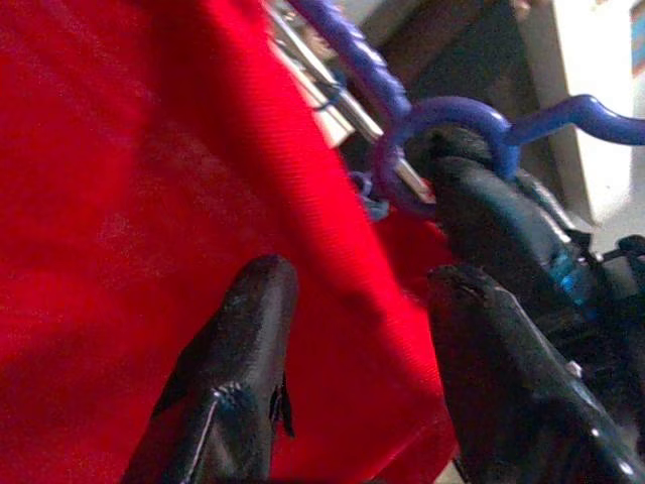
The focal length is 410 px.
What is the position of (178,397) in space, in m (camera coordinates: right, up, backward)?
(-0.022, -0.024, -0.061)

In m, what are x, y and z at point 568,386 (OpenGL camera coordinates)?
(0.035, -0.021, -0.059)

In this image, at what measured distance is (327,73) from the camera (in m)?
0.480

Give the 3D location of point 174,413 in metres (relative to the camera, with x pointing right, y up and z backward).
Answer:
(-0.022, -0.024, -0.058)

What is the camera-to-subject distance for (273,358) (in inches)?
2.66

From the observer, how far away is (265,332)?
6.8 cm

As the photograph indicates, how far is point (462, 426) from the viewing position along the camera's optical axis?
7.5 centimetres

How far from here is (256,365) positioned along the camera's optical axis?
2.46 inches

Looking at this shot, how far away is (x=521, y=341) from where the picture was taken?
66 millimetres

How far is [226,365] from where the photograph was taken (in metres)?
0.061

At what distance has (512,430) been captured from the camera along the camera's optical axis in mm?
60

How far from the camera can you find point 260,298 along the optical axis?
75mm
